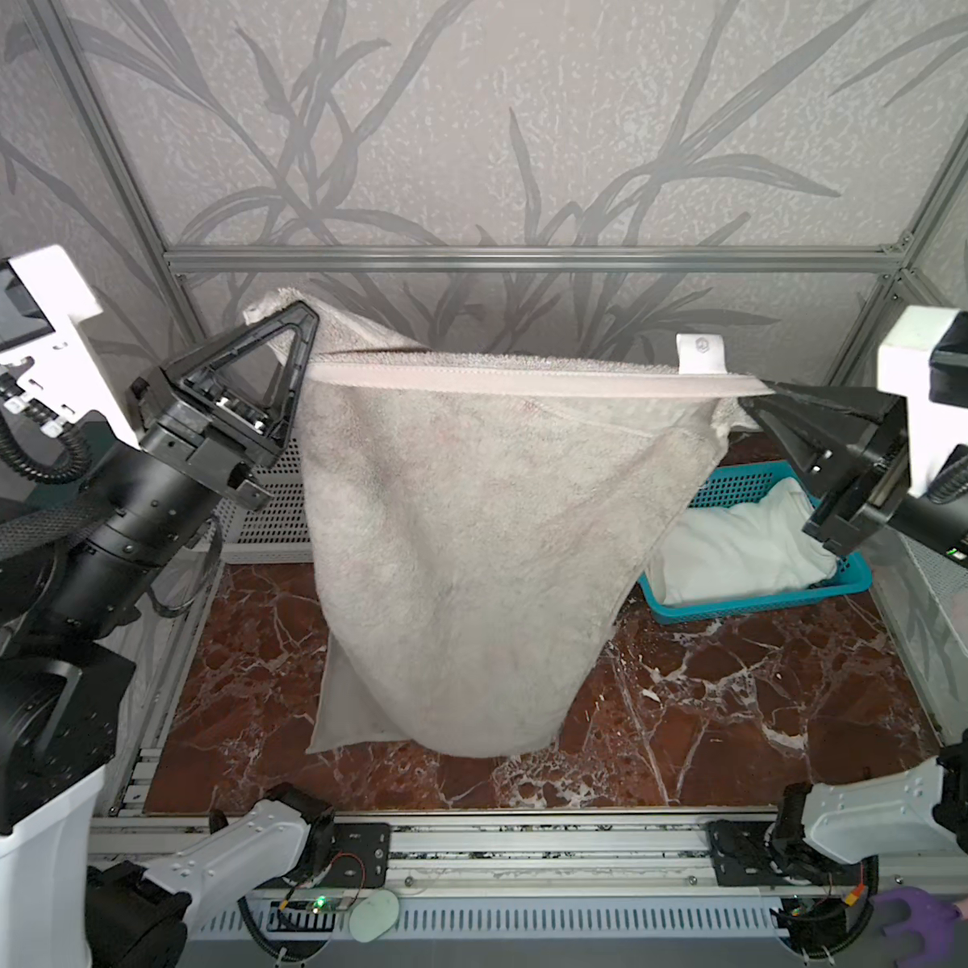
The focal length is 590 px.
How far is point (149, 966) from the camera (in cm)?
40.8
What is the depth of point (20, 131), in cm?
71.1
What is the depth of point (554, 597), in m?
0.62
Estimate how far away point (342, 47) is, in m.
0.77
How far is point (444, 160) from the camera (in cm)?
87.1
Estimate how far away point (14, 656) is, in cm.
26.5
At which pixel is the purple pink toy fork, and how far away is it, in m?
(934, 916), 0.717 m
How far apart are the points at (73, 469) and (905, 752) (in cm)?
103.5
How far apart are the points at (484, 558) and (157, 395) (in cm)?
34.5
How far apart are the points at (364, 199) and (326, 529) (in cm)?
67.3
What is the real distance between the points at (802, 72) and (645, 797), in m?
1.00
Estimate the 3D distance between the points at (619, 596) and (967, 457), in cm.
32.3
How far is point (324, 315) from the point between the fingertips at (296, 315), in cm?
1.5
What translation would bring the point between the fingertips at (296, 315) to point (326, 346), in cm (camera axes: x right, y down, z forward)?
1.4, 1.5, 0.9
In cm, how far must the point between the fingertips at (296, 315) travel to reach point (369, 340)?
4.3
